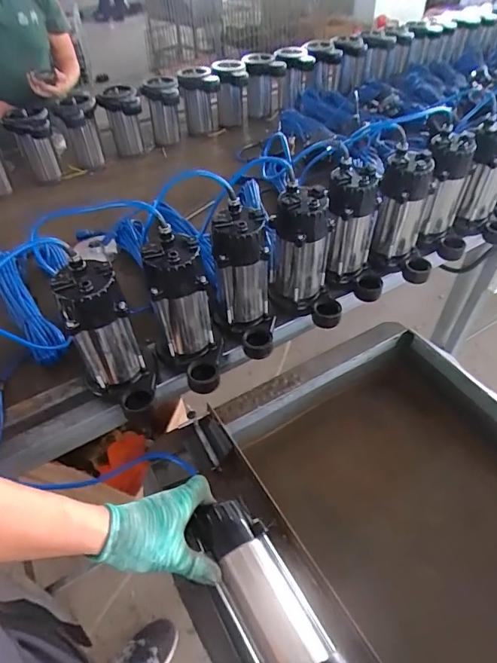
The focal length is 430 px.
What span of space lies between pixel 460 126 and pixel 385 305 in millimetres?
1214

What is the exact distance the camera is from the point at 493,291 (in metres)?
1.33

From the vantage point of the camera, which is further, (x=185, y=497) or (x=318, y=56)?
(x=318, y=56)

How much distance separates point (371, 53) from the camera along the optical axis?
1712mm

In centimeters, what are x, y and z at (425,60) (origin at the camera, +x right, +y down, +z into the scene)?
(78.3, -119.5, 190.2)

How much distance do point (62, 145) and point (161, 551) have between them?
1470mm

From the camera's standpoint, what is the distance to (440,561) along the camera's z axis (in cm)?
71.9

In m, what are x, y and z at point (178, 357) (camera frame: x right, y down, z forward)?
(-0.125, 0.047, 0.773)

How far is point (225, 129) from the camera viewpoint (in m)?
1.53

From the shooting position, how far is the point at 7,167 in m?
1.31

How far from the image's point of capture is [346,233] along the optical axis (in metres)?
0.85

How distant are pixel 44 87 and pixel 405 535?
65.94 inches

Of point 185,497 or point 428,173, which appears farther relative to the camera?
point 428,173

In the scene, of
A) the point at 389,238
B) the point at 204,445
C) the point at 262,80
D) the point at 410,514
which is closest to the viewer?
the point at 204,445

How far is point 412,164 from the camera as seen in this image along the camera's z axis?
837 millimetres

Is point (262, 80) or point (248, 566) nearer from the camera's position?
point (248, 566)

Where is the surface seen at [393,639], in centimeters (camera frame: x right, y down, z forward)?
(23.3, 49.4, 69.2)

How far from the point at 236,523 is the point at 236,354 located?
36.8 centimetres

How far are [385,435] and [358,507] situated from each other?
0.443ft

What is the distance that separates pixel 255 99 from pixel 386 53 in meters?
0.59

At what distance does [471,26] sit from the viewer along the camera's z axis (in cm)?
194.5

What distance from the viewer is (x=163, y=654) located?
1.11 metres

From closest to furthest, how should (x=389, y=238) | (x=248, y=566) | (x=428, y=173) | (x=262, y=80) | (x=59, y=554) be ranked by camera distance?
(x=59, y=554), (x=248, y=566), (x=428, y=173), (x=389, y=238), (x=262, y=80)
